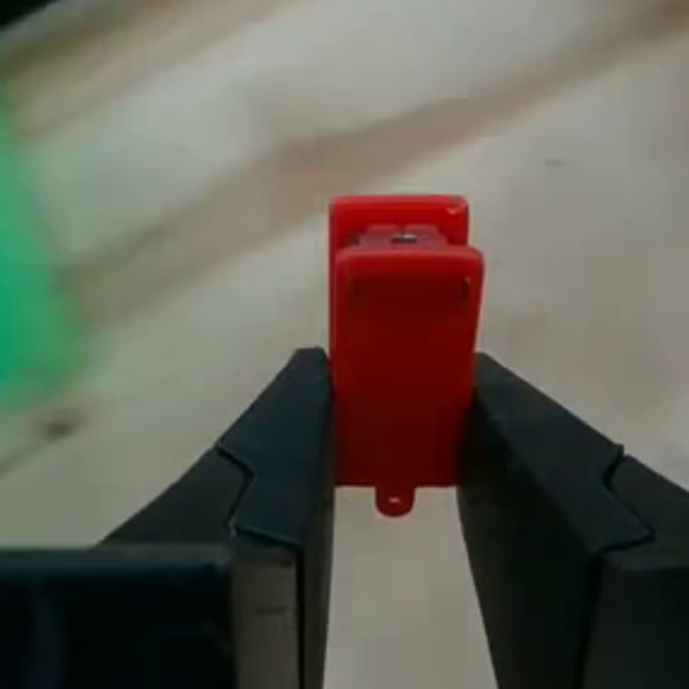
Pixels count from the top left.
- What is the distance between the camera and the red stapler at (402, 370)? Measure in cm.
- 8.9 cm or so.
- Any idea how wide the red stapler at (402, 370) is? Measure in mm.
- Maybe 16 mm.
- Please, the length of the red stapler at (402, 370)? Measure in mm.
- 40 mm.
